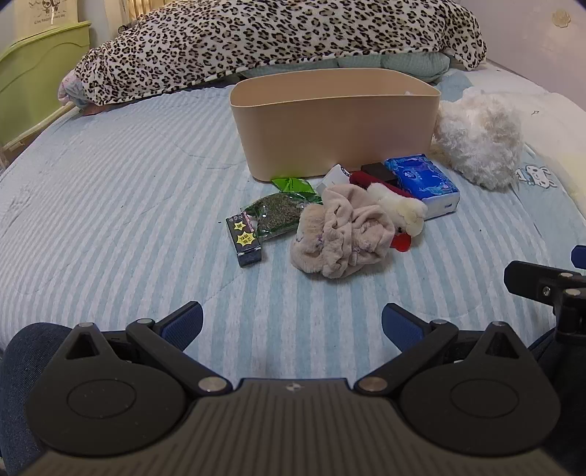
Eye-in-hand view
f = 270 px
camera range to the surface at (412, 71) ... 71.2 cm.
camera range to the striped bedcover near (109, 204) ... 36.9 cm.
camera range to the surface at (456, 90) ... 63.0 cm.
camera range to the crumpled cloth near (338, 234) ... 22.4 cm.
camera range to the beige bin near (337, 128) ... 31.5 cm.
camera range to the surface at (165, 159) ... 44.0 cm.
